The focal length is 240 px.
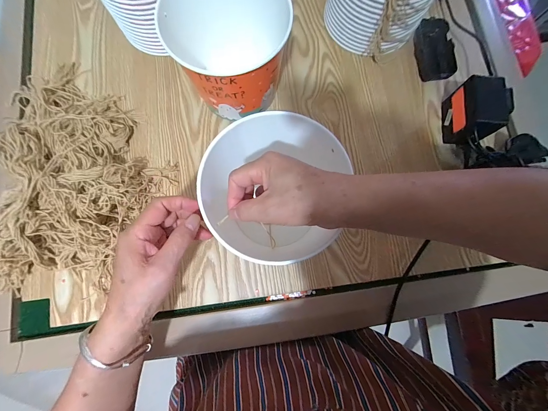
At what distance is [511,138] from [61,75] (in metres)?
0.77

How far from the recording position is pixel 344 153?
0.26 meters

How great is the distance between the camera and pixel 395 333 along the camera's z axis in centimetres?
107.9

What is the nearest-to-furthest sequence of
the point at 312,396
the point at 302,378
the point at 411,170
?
the point at 312,396 → the point at 302,378 → the point at 411,170

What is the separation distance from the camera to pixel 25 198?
0.33m

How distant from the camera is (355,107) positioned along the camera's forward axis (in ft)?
1.36

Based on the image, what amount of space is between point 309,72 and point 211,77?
0.21m

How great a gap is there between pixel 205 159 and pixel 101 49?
0.38 m

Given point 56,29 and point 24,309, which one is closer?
point 24,309

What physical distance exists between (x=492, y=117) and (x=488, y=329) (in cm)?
66.8

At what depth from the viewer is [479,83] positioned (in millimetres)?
345

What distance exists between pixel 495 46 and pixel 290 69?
0.43 m

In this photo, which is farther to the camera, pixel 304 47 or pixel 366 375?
pixel 304 47

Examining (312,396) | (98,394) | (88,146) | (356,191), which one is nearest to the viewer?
(356,191)

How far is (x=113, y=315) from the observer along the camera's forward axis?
0.22 m

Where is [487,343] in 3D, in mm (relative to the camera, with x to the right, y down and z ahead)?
(597, 385, 667)

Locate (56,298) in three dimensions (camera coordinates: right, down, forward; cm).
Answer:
(-32.7, 14.0, 35.8)

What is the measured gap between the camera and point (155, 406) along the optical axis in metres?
0.50

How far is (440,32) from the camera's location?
424mm

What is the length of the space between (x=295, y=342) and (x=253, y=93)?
1.243 feet

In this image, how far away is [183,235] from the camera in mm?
234

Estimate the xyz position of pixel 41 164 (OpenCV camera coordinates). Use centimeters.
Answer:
(-33.4, -5.9, 34.1)

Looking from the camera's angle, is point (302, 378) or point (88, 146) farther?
point (88, 146)
